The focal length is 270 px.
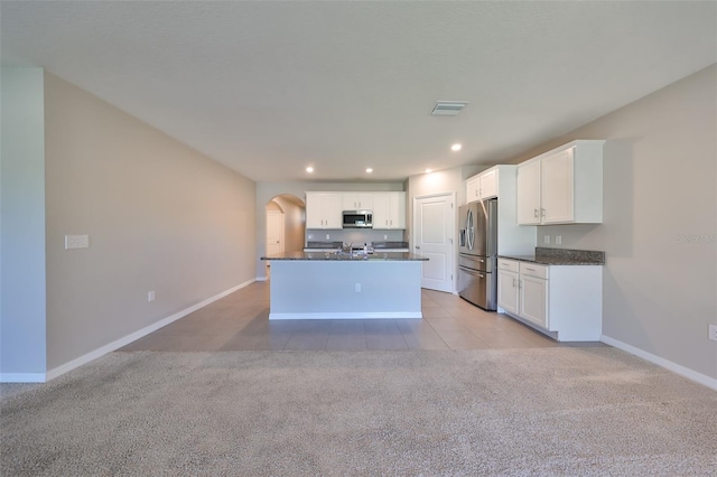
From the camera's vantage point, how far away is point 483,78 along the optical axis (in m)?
2.21

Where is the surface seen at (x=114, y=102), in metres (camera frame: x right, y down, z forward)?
(-2.40, -1.34, 2.62)

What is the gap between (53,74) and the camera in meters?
2.16

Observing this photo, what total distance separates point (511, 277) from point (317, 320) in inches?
108

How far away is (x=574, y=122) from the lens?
10.2 ft

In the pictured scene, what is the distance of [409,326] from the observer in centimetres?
345

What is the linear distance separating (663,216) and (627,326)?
1.12 m

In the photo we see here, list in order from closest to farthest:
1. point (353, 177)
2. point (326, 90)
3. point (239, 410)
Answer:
point (239, 410) → point (326, 90) → point (353, 177)

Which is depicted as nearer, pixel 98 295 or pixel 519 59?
pixel 519 59

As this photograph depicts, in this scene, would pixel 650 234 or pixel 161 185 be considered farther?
pixel 161 185

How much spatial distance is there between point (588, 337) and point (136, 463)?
4.05 metres

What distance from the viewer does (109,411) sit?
5.89ft

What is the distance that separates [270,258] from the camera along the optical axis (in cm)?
357

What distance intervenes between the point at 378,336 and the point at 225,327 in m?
1.95

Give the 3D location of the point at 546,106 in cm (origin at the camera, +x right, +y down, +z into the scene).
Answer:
(191, -134, 271)

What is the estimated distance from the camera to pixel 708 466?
137 centimetres

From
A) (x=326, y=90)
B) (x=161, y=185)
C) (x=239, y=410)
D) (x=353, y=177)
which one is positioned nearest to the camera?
(x=239, y=410)

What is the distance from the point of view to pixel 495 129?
3279 millimetres

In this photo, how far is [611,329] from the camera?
112 inches

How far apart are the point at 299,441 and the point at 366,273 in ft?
7.85

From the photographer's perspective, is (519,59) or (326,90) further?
(326,90)

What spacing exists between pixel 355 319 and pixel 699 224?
135 inches

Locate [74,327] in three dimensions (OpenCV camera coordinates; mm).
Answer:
(-2527, 792, 2365)
